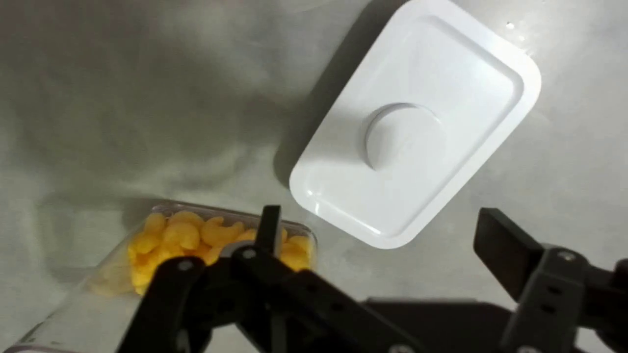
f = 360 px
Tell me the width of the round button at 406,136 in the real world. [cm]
About 5.2 cm
